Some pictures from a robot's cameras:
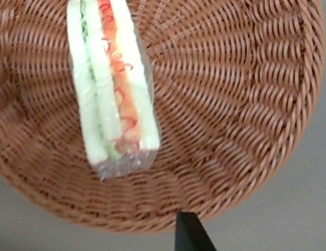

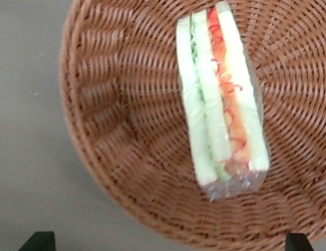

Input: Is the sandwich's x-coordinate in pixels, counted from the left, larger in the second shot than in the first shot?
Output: yes
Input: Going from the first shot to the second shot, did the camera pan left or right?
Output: left
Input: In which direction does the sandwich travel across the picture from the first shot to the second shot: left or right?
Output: right
